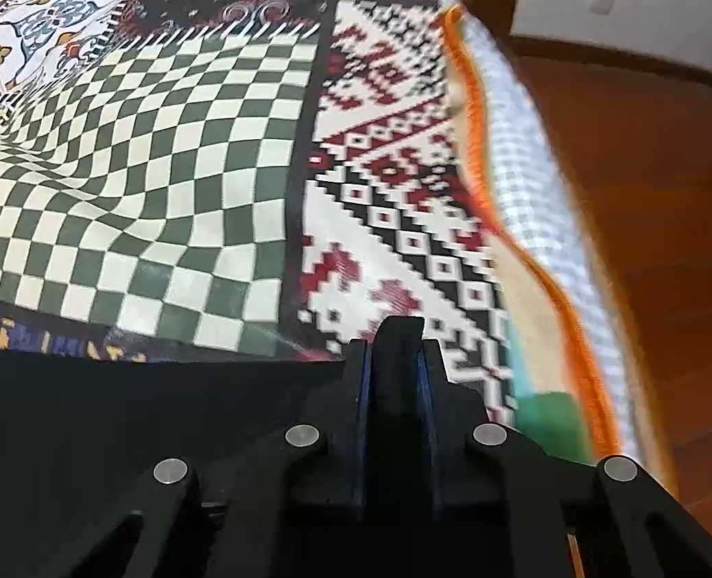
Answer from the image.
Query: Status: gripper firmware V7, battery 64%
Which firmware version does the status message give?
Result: The firmware version is V7.
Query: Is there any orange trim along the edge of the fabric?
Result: Yes, there is.
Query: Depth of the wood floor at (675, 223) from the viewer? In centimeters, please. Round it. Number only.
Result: 81
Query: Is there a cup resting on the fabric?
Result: No, there is no cup on the fabric.
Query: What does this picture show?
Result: A black gripper is held over layered patterned fabrics, including a green-and-white checked section and a red, black and white pixel-like design, with a reddish-brown floor to the right.
